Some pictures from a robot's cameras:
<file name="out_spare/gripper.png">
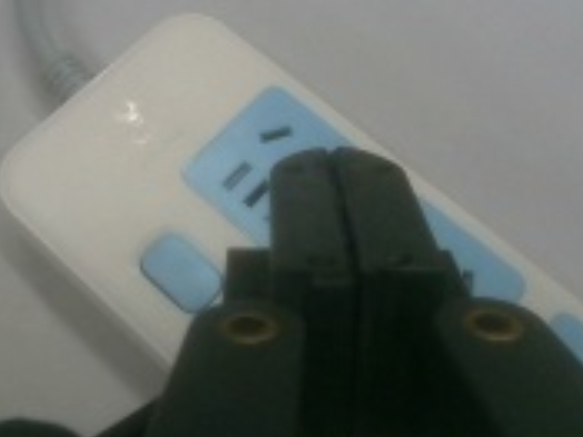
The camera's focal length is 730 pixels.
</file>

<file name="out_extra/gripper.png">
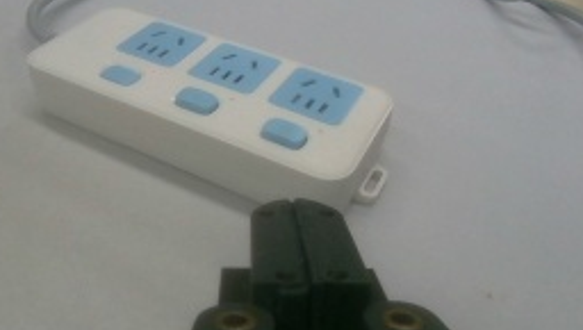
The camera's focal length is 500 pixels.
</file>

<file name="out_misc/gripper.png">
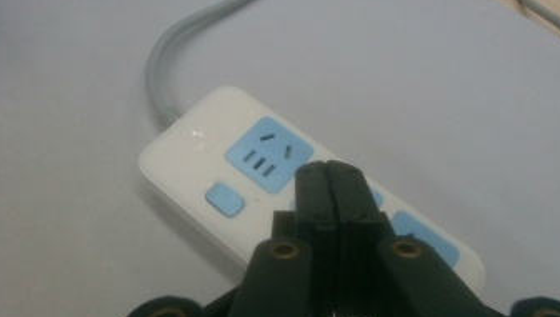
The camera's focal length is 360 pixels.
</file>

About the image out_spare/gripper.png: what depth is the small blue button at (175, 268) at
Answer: It's roughly 159 millimetres from the lens.
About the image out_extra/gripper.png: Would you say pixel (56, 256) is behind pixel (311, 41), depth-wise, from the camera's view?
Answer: no
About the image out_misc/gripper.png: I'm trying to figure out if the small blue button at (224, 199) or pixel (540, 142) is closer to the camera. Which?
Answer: Pretty sure it's the small blue button at (224, 199).
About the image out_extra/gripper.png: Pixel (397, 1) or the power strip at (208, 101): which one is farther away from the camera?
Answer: Pixel (397, 1) lies farther out.
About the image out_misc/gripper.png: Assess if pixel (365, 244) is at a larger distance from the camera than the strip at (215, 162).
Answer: no
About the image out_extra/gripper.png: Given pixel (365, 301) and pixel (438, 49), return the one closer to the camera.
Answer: That would be pixel (365, 301).
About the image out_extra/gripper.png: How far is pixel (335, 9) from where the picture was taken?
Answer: It's about 361 millimetres away.
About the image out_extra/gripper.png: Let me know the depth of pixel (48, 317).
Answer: About 165 millimetres from the camera.
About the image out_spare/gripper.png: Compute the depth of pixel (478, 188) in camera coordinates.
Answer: 208 millimetres, roughly.
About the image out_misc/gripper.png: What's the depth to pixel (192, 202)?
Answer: 171 millimetres or so.
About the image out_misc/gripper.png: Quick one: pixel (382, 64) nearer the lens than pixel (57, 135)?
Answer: no
